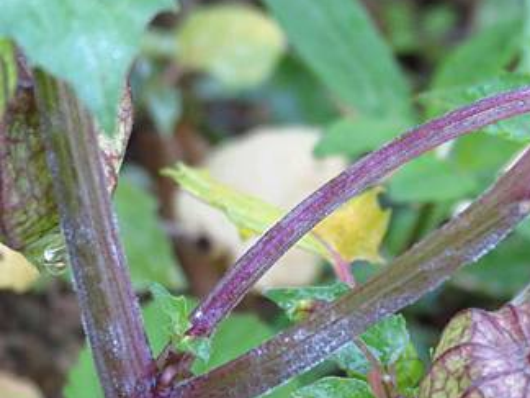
| foreground pick, the purple stem located at x=419, y=259 vs the green leaf located at x=224, y=348 | The purple stem. |
| dist the yellowing leaf located at x=259, y=215 to the green leaf located at x=224, y=348 | 5.4 cm. |
| the spot at pixel x=38, y=220 to the purple stem located at x=419, y=259 straight line | 5.2 cm. |
| the yellowing leaf located at x=259, y=215 z-depth | 34.1 cm. |
